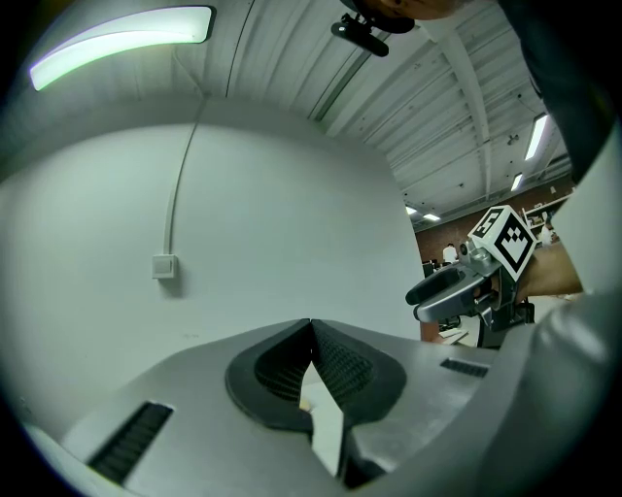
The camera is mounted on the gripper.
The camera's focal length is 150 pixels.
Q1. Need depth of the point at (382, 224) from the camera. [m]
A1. 1.107

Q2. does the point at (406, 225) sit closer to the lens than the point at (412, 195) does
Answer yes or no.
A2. Yes.

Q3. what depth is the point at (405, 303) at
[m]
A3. 1.059

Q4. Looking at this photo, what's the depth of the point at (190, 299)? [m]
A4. 0.428

